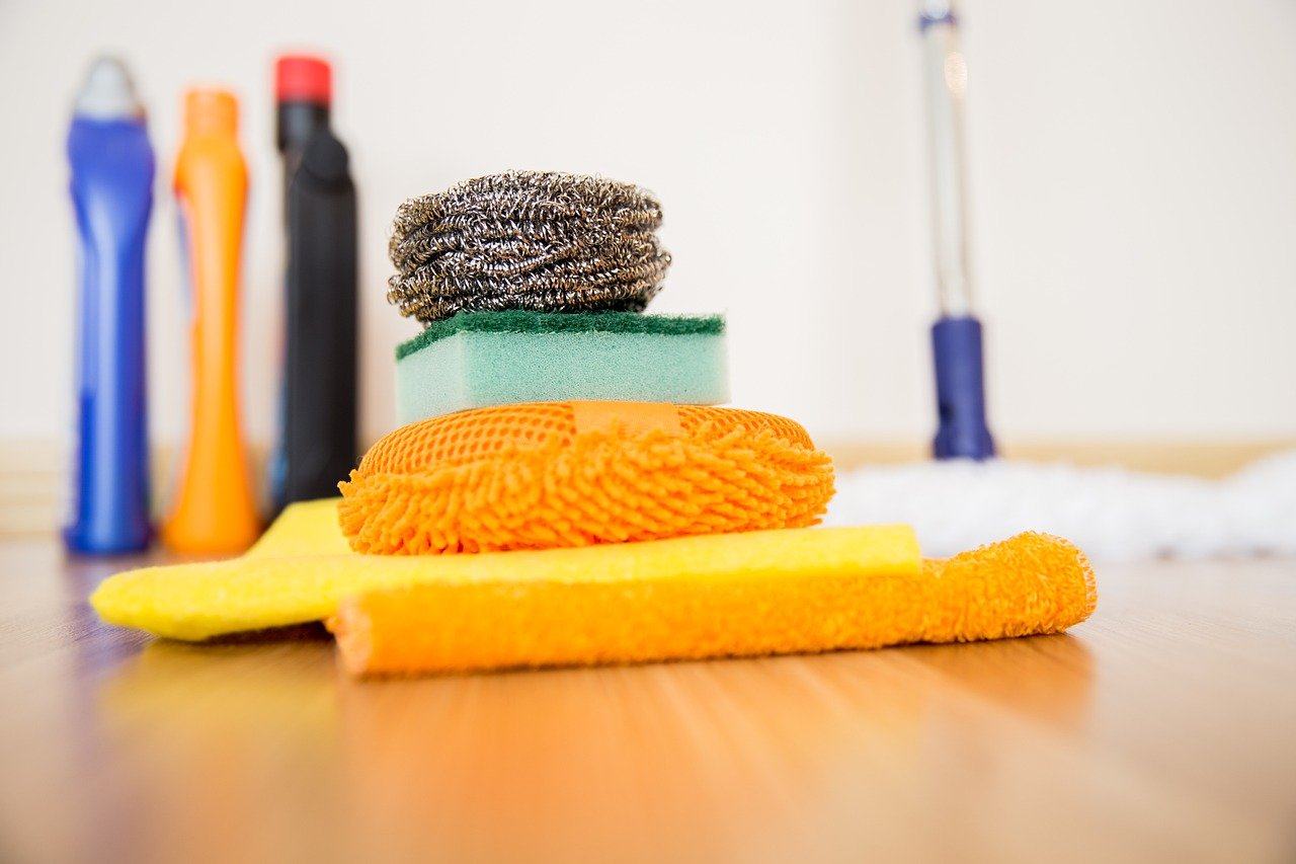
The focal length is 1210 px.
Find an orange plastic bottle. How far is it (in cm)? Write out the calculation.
Pixel: (213, 335)
Edges: (213, 90), (213, 549)
Apparent size = 549 − 90 = 459 px
Actual size ≈ 24.8 cm
Depth = focal length × actual size ÷ apparent size = 1210 × 24.8 ÷ 459 = 65.4 cm
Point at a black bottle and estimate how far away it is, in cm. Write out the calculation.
Pixel: (314, 290)
Edges: (310, 60), (318, 495)
Apparent size = √((318 − 310)² + (495 − 60)²) = 435 px
Actual size ≈ 23.4 cm
Depth = focal length × actual size ÷ apparent size = 1210 × 23.4 ÷ 435 = 65.1 cm
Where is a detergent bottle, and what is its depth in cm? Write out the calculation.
Pixel: (110, 315)
Edges: (110, 59), (110, 553)
Apparent size = 553 − 59 = 494 px
Actual size ≈ 26.0 cm
Depth = focal length × actual size ÷ apparent size = 1210 × 26.0 ÷ 494 = 63.7 cm
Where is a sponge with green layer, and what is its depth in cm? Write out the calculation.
Pixel: (560, 361)
Edges: (397, 369), (723, 354)
Apparent size = √((723 − 397)² + (369 − 354)²) = 326 px
Actual size ≈ 10.4 cm
Depth = focal length × actual size ÷ apparent size = 1210 × 10.4 ÷ 326 = 38.6 cm
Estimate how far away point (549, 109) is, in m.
0.757
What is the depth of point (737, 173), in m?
0.783
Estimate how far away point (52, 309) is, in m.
0.713
